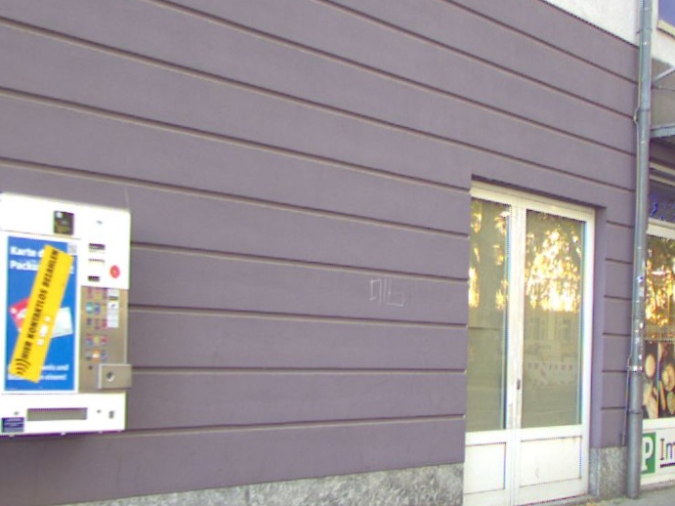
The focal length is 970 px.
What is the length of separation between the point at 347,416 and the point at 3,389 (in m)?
2.50

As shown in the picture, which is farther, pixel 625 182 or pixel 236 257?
pixel 625 182

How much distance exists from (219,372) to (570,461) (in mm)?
4005

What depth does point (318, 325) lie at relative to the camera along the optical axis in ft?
19.4

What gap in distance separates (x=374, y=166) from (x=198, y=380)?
193 centimetres

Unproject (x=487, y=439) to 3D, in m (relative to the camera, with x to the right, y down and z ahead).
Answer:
(1.14, 1.36, 7.31)

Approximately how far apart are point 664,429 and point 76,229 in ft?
22.5

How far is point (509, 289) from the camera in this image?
7.64 metres

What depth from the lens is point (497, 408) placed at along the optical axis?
750 centimetres

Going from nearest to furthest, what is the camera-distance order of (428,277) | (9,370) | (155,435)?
(9,370) < (155,435) < (428,277)

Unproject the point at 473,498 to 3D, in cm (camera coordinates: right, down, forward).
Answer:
(100, 176, 711)

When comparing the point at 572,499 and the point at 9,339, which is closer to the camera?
the point at 9,339

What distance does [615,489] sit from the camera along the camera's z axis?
27.5 ft

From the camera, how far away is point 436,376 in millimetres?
6716

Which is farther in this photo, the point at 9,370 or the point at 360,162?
the point at 360,162

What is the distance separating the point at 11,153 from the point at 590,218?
5371 mm

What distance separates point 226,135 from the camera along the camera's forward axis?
5491mm

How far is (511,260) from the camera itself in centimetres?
764

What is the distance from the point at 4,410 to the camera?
13.4 feet

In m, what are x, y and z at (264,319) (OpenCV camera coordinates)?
(-0.42, 0.37, 5.58)

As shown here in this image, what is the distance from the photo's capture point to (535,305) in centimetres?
791

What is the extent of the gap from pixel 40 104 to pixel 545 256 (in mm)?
4690

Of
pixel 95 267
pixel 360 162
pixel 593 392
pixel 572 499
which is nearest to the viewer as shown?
pixel 95 267
